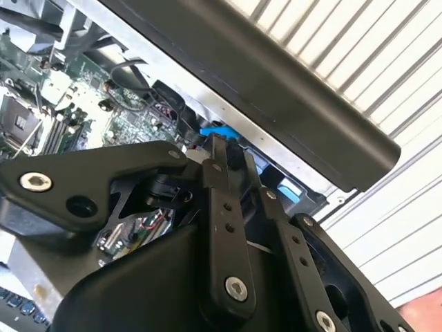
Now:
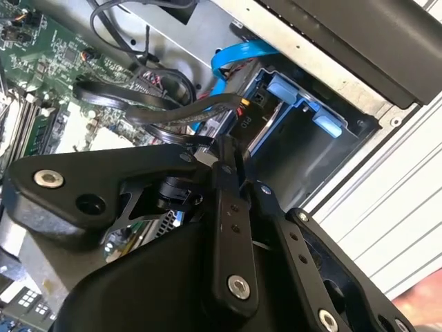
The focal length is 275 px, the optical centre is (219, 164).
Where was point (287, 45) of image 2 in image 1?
[253, 137]
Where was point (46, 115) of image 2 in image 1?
[72, 132]
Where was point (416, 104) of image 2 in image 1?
[356, 190]
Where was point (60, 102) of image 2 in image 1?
[84, 120]
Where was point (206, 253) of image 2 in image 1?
on the gripper
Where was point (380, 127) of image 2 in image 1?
[328, 203]
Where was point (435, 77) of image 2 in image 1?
[370, 173]
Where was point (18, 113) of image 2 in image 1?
[50, 126]
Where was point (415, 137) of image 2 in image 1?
[399, 180]
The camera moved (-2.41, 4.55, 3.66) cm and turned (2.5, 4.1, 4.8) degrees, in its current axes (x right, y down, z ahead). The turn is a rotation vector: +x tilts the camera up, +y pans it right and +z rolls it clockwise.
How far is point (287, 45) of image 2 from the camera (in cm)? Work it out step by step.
In image 1: (253, 137)
Lens distortion: small
Corrected for the turn = (253, 137) rotated by (-2.5, -4.1, -4.8) degrees = (231, 147)
Disparity in y = 147 - 45 = 102 px
Pixels from centre = 147 - 164 = -17 px
Depth = (focal length * move down - pixels from centre * move ahead) / disparity = (275 * 4.55 - (-17) * 3.66) / 102 = (1251.25 - (-62.22)) / 102 = 1313.47 / 102 = 12.9 cm
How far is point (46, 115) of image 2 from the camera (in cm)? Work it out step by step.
In image 1: (72, 132)
Lens distortion: small
Corrected for the turn = (72, 132) rotated by (-2.5, -4.1, -4.8) degrees = (44, 157)
Disparity in y = 157 - 115 = 42 px
Pixels from centre = 157 - 164 = -7 px
Depth = (focal length * move down - pixels from centre * move ahead) / disparity = (275 * 4.55 - (-7) * 3.66) / 42 = (1251.25 - (-25.62)) / 42 = 1276.87 / 42 = 30.4 cm
